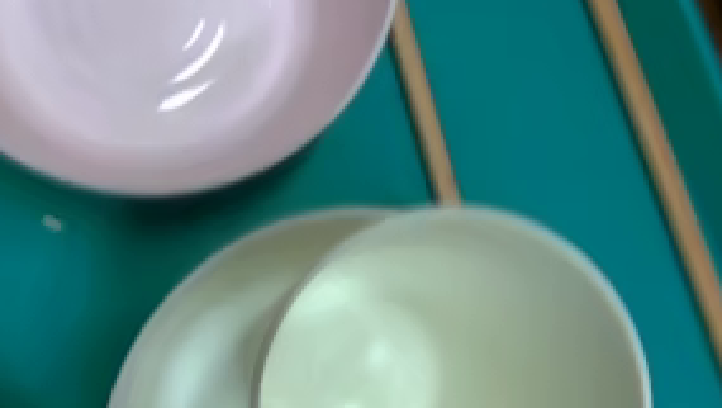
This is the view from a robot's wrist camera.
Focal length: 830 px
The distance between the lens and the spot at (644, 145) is 0.27 metres.
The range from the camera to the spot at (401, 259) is 0.17 metres.
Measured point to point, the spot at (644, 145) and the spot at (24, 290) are 0.19 metres apart.
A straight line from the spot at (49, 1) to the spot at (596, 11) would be 0.16 metres long.
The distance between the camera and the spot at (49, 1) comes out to 0.21 metres.
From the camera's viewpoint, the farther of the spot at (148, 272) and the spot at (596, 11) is the spot at (596, 11).
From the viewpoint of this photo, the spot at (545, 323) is 0.17 metres away.
